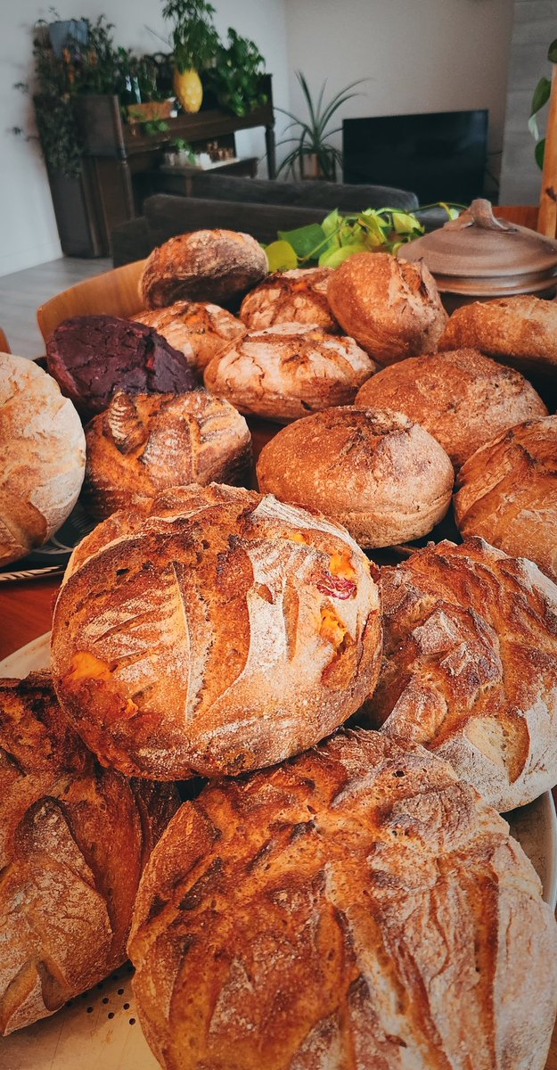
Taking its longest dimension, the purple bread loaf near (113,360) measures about 21cm.
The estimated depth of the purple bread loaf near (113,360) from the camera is 137cm.
